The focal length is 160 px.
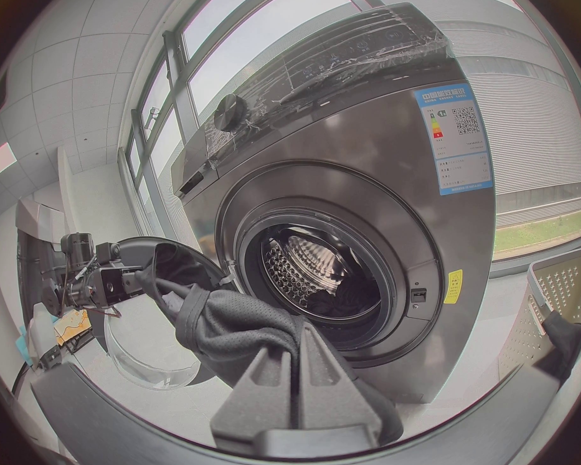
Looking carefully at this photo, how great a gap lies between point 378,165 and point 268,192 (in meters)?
0.156

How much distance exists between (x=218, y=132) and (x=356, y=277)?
0.548 metres

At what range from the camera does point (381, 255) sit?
0.640ft

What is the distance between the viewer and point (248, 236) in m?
0.301

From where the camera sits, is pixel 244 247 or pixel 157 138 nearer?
pixel 244 247

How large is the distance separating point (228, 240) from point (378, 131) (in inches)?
13.02

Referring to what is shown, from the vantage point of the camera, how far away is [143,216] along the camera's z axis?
100.80 inches

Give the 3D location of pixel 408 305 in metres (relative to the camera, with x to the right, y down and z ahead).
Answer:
(0.174, 0.107, 0.196)

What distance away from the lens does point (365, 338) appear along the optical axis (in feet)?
0.843

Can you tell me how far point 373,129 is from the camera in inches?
5.49

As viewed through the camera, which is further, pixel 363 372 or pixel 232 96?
pixel 363 372

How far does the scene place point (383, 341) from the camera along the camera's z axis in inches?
9.34

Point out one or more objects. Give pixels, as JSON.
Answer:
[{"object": "fabric", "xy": [240, 321]}, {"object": "dark garment", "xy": [566, 338]}]

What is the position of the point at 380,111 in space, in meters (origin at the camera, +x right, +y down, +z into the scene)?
(0.089, -0.121, 0.128)

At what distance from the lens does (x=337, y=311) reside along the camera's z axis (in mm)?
429

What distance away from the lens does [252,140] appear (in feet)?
0.688

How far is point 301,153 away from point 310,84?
0.265ft

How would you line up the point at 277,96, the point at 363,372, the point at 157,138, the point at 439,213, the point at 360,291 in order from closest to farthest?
the point at 439,213 → the point at 277,96 → the point at 363,372 → the point at 360,291 → the point at 157,138
